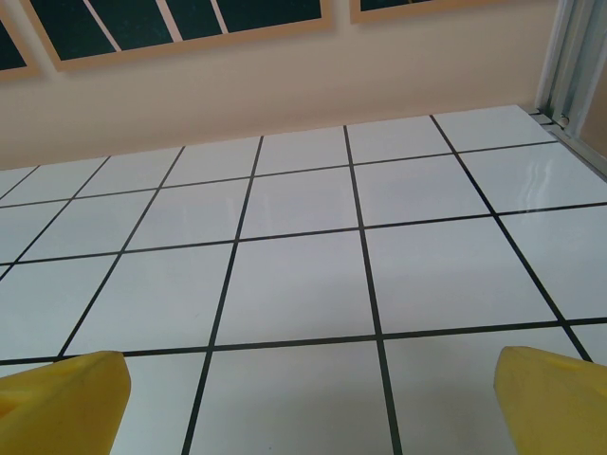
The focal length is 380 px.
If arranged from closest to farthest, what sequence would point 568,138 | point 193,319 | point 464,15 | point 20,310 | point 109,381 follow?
1. point 109,381
2. point 193,319
3. point 20,310
4. point 568,138
5. point 464,15

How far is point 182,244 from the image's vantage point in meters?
0.31

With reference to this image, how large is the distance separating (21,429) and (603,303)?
261mm

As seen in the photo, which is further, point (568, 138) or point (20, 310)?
point (568, 138)

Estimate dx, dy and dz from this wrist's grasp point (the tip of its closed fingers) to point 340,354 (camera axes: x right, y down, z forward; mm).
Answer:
(18, 34, 115)

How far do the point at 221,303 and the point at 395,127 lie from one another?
28.7 cm

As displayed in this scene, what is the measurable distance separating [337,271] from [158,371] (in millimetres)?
127

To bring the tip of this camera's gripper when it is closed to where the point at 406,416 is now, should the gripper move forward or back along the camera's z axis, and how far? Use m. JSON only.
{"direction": "forward", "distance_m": 0.084}

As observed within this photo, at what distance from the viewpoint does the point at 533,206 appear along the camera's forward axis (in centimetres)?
28.3

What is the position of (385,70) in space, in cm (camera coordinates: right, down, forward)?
(9.7, -18.9, 43.9)

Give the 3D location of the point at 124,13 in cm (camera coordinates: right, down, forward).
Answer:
(-19.5, -23.8, 40.6)

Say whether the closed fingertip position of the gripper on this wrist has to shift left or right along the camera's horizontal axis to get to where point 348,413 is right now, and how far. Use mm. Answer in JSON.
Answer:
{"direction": "right", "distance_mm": 20}

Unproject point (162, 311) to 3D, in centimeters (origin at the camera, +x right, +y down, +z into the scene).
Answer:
(-9.5, 5.4, 25.3)

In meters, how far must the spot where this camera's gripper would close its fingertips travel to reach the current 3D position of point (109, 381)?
0.05

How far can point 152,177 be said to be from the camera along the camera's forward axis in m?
0.41

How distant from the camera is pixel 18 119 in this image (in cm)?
47.9

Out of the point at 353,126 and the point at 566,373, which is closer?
the point at 566,373

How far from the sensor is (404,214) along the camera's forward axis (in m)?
0.30

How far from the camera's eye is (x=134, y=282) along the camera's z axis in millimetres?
281

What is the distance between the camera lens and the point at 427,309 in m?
0.22

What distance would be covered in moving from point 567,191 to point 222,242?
10.88 inches

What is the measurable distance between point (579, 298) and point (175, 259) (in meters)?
0.27

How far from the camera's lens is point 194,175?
15.76 inches

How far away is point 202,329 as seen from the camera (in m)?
0.24

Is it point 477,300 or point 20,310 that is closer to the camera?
point 477,300

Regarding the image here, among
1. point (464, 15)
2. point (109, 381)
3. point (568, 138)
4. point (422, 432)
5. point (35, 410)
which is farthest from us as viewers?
point (464, 15)

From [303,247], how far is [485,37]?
33.6 centimetres
